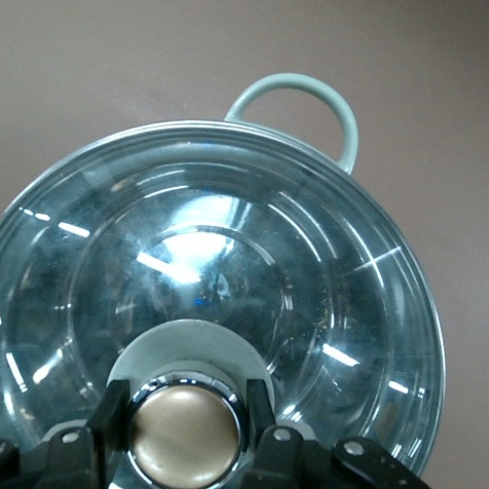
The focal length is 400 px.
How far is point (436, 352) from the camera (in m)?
0.19
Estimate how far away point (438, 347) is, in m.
0.19
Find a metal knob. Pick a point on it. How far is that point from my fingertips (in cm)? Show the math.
Where the fingertips would meet: at (186, 401), depth ≈ 16.4 cm
Metal knob: at (185, 436), depth ≈ 13.9 cm
Forward = object depth - fingertip depth = 13.9 - 16.4 = -2.5 cm
Right of the fingertips ≈ 0.1 cm
Down from the fingertips ≈ 0.3 cm
Distance = sqrt(forward^2 + right^2 + down^2) = sqrt((-2.5)^2 + 0.1^2 + 0.3^2) = 2.5 cm
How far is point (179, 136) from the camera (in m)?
0.18
